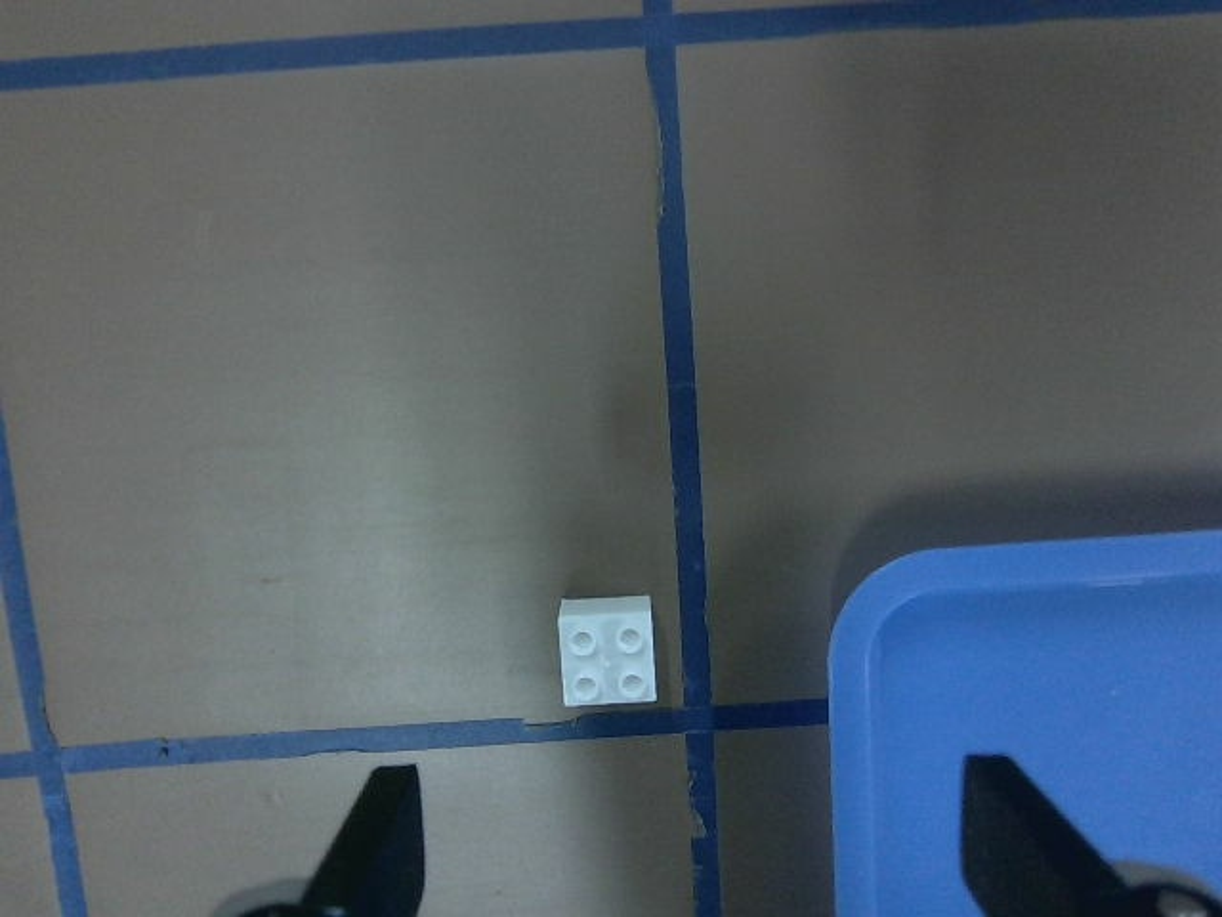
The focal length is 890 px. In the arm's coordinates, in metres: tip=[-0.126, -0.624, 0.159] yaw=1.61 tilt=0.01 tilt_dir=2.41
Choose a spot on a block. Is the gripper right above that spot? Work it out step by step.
Block: at (604, 631)
Spot straight below the gripper: (650, 576)
Gap right in the picture ≈ -0.017 m
Gap up in the picture ≈ -0.014 m
Picture right, in the arm's axes = (cos(yaw), sin(yaw)) = (cos(1.61), sin(1.61)) = (-0.039, 0.999)
Picture up, in the arm's axes = (-sin(yaw), cos(yaw)) = (-0.999, -0.039)
Move = gap right * picture right + gap up * picture up = -0.017 * (-0.039, 0.999) + (-0.014) * (-0.999, -0.039) = (0.015, -0.016) m
Target = tip + move = (-0.126, -0.624) + (0.015, -0.016) = (-0.111, -0.640) m
Distance to move = sqrt(0.015^2 + (-0.016)^2) = 0.022 m
Lined up (within 0.02 m)? 0.022 >= 0.02, so no
